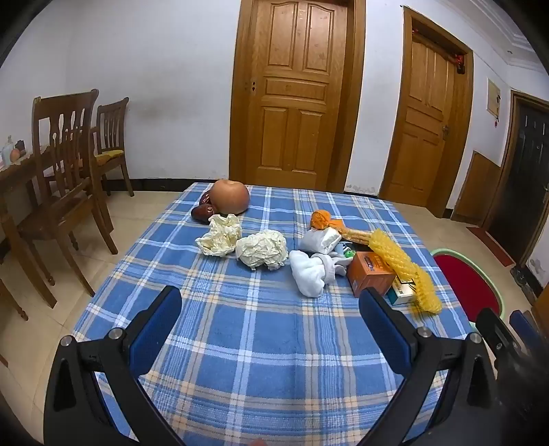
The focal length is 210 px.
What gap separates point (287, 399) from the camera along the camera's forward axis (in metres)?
0.14

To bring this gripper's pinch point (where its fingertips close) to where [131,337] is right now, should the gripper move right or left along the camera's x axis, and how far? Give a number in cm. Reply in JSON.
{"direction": "left", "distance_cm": 5.3}

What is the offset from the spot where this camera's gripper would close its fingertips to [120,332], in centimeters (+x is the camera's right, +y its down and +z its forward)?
(-5.9, 0.6, -7.1)

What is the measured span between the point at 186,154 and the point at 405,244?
1668mm

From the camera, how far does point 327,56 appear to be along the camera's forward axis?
1277 mm

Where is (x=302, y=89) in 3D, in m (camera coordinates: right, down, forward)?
(0.251, -1.141, 1.467)

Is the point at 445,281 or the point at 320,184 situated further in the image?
the point at 320,184

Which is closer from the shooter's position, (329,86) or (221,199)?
(221,199)

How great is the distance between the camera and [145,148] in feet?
4.95

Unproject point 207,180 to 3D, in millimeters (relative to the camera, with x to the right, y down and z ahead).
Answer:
(-548, -397, 1695)

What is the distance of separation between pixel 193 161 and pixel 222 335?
166.1 centimetres

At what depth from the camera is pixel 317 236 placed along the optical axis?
27.2cm

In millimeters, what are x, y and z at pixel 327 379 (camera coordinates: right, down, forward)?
(53, 144, 156)

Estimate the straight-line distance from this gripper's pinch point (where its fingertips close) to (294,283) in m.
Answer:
0.14

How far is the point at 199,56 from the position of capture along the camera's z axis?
3.678 ft

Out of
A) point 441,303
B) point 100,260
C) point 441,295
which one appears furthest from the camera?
point 100,260

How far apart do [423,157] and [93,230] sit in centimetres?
304.9

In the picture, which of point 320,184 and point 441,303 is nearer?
point 441,303

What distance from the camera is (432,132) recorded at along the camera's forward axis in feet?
5.02

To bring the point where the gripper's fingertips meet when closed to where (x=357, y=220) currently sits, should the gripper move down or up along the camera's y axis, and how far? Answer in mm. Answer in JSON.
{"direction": "up", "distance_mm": 49}

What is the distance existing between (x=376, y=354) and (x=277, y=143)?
1787 mm

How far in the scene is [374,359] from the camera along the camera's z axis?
0.17 m

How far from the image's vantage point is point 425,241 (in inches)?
55.22

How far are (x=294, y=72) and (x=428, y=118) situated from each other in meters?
1.39

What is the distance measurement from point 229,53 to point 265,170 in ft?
3.54

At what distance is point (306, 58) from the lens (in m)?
1.31

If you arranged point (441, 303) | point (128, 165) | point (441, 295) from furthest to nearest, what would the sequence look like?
point (128, 165) → point (441, 295) → point (441, 303)
